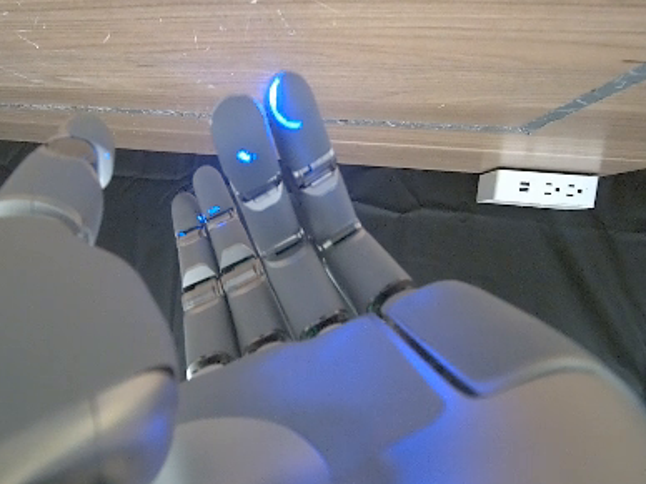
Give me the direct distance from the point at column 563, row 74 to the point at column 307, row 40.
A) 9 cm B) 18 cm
B) 18 cm
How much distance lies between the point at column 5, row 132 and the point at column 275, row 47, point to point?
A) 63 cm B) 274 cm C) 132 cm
A) 63 cm
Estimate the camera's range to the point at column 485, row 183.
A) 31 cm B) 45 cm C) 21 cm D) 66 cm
D) 66 cm
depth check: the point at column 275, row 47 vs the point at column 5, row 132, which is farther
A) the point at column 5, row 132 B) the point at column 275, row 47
A) the point at column 5, row 132
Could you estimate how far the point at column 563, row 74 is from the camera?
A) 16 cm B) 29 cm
B) 29 cm
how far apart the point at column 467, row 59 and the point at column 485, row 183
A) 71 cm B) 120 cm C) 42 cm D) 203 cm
C) 42 cm
